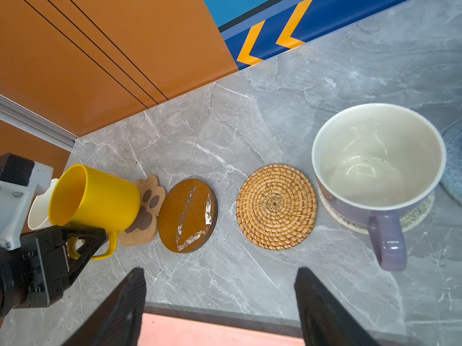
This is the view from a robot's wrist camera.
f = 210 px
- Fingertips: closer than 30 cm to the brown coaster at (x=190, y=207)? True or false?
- true
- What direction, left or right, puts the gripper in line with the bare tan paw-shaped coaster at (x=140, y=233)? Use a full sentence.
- In this image, the bare tan paw-shaped coaster at (x=140, y=233) sits on the gripper's left.
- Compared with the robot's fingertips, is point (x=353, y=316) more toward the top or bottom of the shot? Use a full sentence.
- Point (x=353, y=316) is closer to the bottom edge than the robot's fingertips.
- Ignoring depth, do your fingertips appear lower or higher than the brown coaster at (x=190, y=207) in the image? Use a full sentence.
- The fingertips are lower in the image.
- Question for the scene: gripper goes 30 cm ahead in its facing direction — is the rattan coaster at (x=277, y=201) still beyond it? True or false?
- false
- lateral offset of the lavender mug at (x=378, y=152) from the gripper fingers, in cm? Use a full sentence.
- The off-center distance of the lavender mug at (x=378, y=152) from the gripper centerline is 16.4 cm to the right.
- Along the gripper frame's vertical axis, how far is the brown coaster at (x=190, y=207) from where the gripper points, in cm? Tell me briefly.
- Move the gripper 12.6 cm down.
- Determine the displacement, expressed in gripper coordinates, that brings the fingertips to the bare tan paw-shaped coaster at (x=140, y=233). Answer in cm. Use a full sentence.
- Move the gripper 14.1 cm to the left, 18.7 cm down and 21.2 cm forward.
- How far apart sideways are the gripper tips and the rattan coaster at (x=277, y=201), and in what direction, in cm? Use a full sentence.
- To line the gripper up with the rattan coaster at (x=277, y=201), it needs to move 7.4 cm to the right.
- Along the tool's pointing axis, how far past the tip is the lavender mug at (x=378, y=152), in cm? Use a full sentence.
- The fingertips would draw even with the lavender mug at (x=378, y=152) after a forward move of 13.4 cm.
